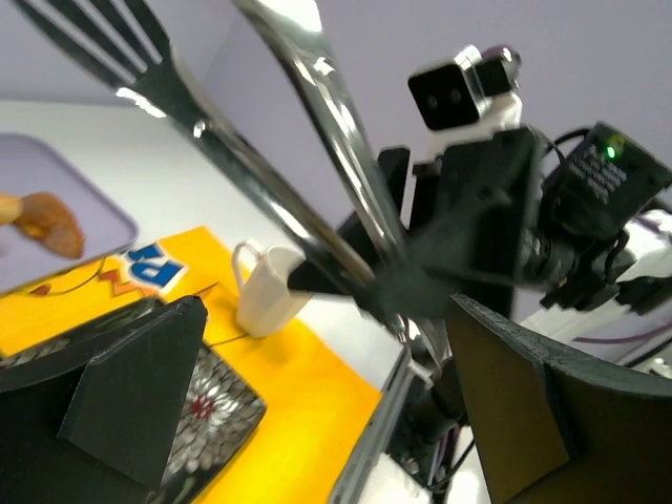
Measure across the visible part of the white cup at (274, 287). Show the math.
Physical span ≈ 11.2 cm
Opposite edges: (271, 247), (278, 331)
Span in pixels = √((278 − 271)² + (331 − 247)²) = 84 px
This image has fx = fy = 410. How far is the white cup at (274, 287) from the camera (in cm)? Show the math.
Distance = focal length × physical span / span in pixels = 410 × 11.2 / 84 = 54.7 cm
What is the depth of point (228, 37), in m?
0.876
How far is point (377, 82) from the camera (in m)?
0.792
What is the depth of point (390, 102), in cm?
79.4
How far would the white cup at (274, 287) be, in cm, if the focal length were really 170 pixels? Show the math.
Distance = focal length × physical span / span in pixels = 170 × 11.2 / 84 = 22.7 cm
